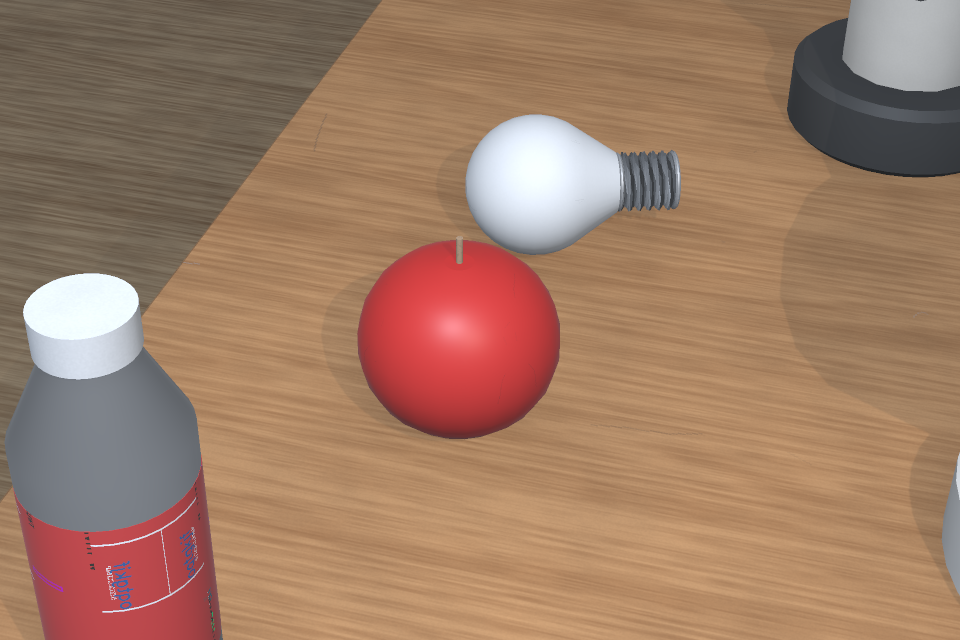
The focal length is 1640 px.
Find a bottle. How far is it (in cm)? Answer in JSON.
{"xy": [109, 475], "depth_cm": 44.0}
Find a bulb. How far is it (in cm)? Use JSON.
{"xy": [559, 183], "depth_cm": 67.0}
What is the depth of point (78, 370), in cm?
42.9
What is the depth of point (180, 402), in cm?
45.9
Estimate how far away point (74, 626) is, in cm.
47.3
